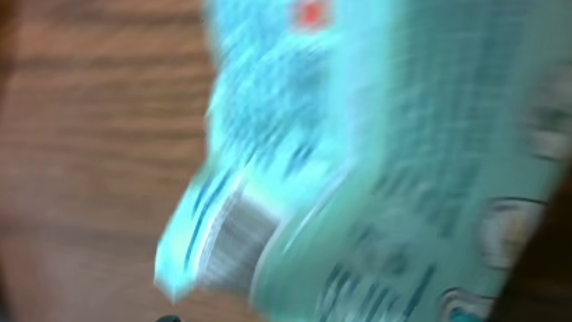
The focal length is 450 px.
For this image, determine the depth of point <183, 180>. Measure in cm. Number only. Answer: 13.8
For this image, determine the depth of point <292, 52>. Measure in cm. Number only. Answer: 9.7
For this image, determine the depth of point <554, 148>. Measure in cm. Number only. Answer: 8.1
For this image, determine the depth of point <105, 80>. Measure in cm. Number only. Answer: 14.5
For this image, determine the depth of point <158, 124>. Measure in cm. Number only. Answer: 13.8
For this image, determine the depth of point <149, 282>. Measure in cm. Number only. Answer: 16.1
